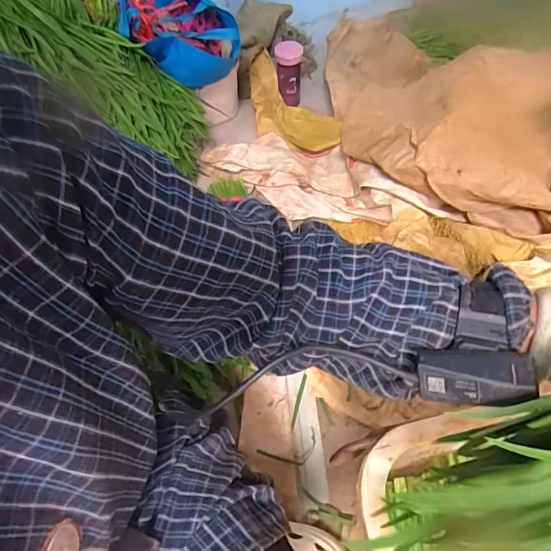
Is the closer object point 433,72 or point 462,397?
point 462,397

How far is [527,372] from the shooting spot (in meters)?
0.268

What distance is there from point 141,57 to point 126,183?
0.866m

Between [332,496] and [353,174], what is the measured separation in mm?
624

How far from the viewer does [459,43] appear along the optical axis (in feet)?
3.728

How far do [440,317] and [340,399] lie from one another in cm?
51.8

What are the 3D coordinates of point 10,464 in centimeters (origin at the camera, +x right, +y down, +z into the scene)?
(-11.9, 8.5, 20.0)

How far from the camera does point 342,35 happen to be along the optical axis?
1.147 m

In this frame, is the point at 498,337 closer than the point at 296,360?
Yes

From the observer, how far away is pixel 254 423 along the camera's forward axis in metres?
0.779

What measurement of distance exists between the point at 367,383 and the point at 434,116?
2.358 ft

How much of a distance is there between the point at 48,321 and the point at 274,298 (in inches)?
5.57

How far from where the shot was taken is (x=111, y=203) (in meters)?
0.210

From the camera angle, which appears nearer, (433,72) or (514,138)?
(514,138)

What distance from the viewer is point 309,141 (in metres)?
1.030

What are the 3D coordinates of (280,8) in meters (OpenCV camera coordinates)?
(0.012, -0.671, 1.085)

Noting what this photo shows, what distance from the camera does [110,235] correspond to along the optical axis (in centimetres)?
21.2

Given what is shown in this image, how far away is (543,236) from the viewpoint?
2.794 ft

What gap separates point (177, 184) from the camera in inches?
9.72

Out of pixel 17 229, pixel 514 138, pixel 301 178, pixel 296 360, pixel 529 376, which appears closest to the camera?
pixel 17 229

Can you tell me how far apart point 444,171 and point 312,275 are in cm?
63.9

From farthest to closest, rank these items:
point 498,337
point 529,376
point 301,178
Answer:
point 301,178, point 498,337, point 529,376

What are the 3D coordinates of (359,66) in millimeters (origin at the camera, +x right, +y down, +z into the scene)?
(224, -559, 1169)
